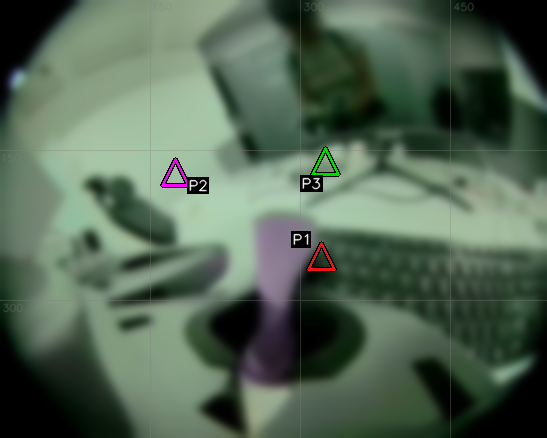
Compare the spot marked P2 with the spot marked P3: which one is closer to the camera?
The spot marked P3.
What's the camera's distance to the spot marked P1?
Roughly 5.1 in.
